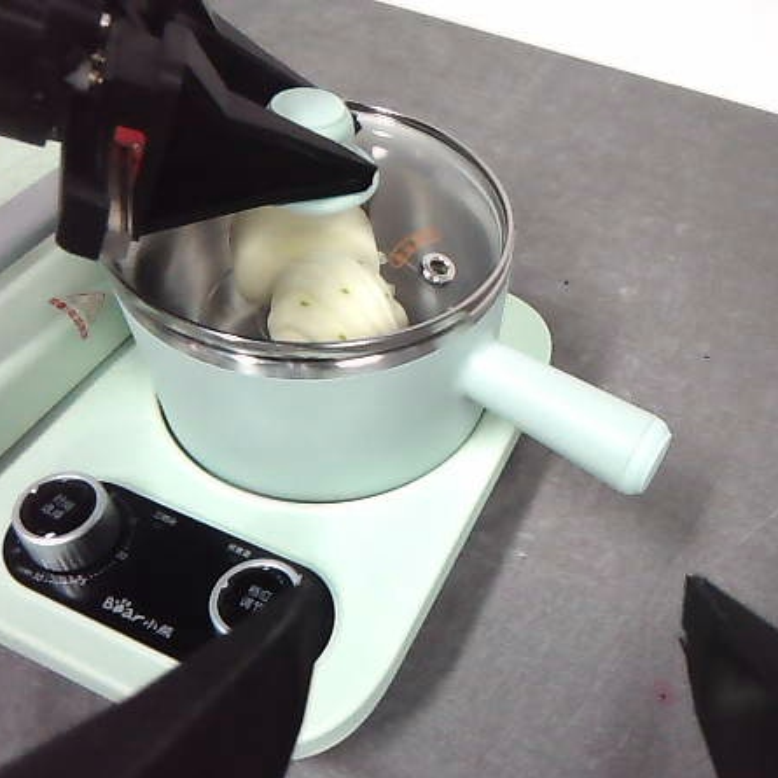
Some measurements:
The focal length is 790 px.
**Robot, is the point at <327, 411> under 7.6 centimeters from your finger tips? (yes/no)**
no

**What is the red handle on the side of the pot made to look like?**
The pot's handle is pale green, not red.

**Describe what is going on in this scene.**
A black robotic gripper is holding the knob of a clear lid on a pale green pot, with pale, rounded food pieces inside. The pot sits on a matching appliance with a black control panel and two dials, on a grey surface. More black gripper parts show at the bottom and right edges.

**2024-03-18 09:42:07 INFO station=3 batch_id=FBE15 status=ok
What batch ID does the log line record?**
The batch ID recorded is FBE15.

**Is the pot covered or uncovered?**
Covered with a clear lid.

